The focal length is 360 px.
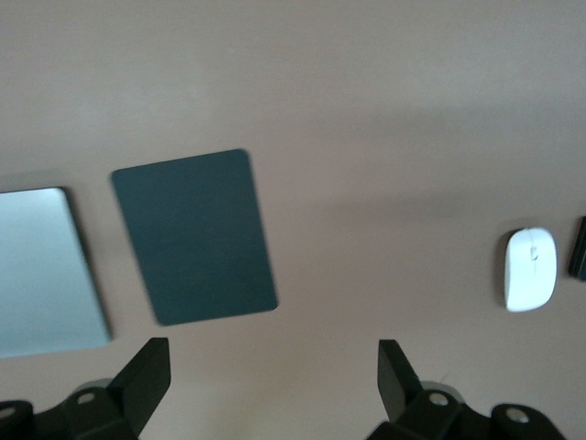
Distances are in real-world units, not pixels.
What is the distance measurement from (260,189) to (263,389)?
0.288m

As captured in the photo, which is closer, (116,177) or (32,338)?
(116,177)

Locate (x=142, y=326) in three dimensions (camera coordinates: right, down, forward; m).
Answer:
(-0.202, 0.135, 0.465)

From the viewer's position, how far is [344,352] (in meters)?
0.487

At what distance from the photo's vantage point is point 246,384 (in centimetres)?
49.8

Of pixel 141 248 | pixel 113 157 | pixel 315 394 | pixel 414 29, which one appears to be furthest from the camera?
pixel 315 394

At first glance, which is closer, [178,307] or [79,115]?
[79,115]

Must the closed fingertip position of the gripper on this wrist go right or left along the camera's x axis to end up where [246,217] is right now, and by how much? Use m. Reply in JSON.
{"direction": "left", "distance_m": 0.048}

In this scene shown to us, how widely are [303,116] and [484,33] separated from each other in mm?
210

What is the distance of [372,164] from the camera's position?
1.348 feet

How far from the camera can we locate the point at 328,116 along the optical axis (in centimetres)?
39.3

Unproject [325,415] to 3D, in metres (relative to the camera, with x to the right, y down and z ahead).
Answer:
(0.044, 0.282, 0.520)

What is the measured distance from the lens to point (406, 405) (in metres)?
0.114

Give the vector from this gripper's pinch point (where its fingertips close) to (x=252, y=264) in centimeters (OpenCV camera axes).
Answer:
(-4.4, -1.2, 27.8)

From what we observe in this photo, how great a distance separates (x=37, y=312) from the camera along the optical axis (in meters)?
0.445

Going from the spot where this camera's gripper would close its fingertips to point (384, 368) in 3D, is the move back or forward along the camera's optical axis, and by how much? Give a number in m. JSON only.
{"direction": "back", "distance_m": 0.023}

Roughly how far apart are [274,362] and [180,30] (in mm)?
419

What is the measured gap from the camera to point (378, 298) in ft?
1.520

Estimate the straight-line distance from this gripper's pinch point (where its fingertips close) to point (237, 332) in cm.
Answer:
32.5

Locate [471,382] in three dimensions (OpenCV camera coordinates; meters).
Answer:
(0.254, 0.230, 0.510)

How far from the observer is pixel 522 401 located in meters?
0.523

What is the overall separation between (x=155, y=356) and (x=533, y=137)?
0.452 meters

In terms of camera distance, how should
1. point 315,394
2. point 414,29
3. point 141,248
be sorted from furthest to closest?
point 315,394
point 141,248
point 414,29

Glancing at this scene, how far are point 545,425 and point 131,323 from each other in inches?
18.54

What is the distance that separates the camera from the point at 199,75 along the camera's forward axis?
37.7 centimetres

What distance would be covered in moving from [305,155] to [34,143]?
0.994 feet
